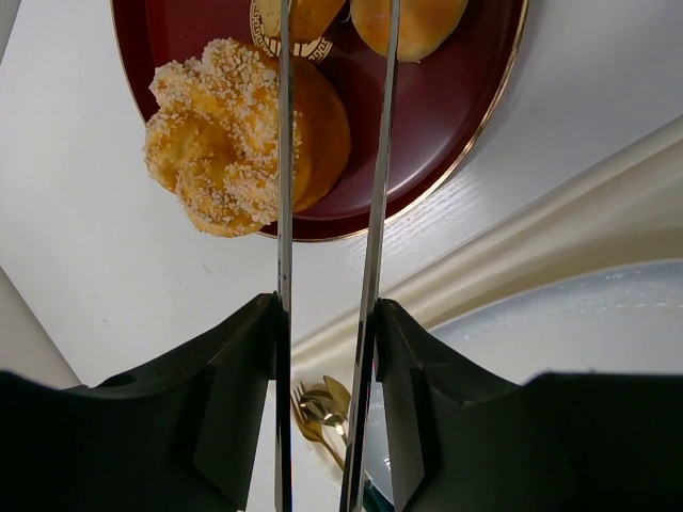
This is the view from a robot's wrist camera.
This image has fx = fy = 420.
Best lateral move for the gripper to clear the red round tray at (x=446, y=93): left.
The sideways direction that takes the gripper away from the bread at (x=428, y=20) is left.
